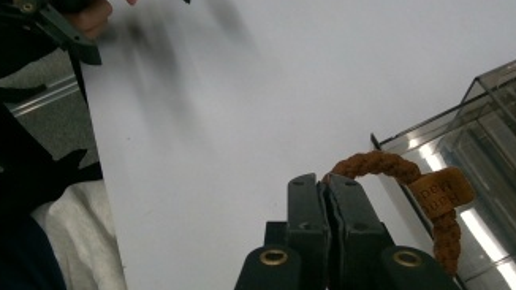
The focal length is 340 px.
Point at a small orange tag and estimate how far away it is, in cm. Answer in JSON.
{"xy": [440, 189], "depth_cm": 9.4}
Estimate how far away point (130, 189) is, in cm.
29.9
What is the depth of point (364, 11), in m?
0.33
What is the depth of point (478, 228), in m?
0.24
